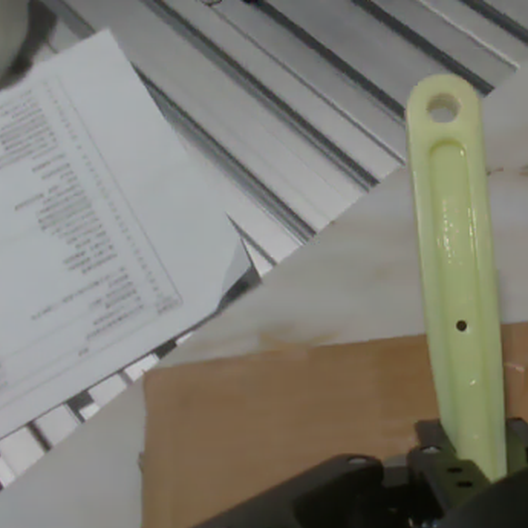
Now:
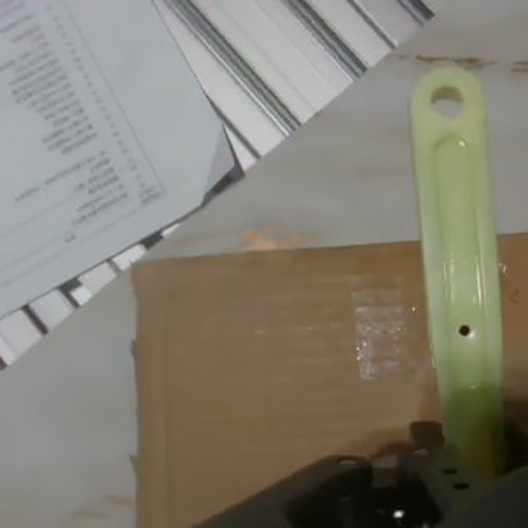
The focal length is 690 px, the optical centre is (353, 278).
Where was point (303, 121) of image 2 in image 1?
[319, 230]
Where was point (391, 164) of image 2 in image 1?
[408, 262]
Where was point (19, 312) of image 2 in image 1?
[23, 429]
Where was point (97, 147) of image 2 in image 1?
[116, 265]
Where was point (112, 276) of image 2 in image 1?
[123, 387]
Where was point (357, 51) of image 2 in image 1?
[369, 169]
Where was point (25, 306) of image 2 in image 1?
[30, 423]
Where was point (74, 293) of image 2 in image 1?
[82, 409]
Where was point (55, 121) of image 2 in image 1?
[78, 244]
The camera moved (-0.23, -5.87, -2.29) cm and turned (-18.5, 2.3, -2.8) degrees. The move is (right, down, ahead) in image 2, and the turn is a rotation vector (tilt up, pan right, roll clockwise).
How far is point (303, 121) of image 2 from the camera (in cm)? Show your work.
Match in image 1: (319, 230)
Lens distortion: small
With the camera's turn undone = (319, 230) rotated by (18.5, -2.3, 2.8) degrees = (295, -10)
Parallax in y = -10 - 121 = -131 px
Pixels from centre = -10 - 278 = -288 px
Depth = (focal length · move down - pixels from centre · move ahead) / parallax = (690 · (-5.87) - (-288) · (-2.29)) / (-131) = (-4050.3 - 659.52) / (-131) = -4709.82 / (-131) = 36.0 cm
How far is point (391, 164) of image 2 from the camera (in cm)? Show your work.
Match in image 1: (408, 262)
Lens distortion: small
With the camera's turn undone = (408, 262) rotated by (18.5, -2.3, 2.8) degrees = (389, 32)
Parallax in y = 32 - 164 = -132 px
Pixels from centre = 32 - 278 = -246 px
Depth = (focal length · move down - pixels from centre · move ahead) / parallax = (690 · (-5.87) - (-246) · (-2.29)) / (-132) = (-4050.3 - 563.34) / (-132) = -4613.64 / (-132) = 35.0 cm
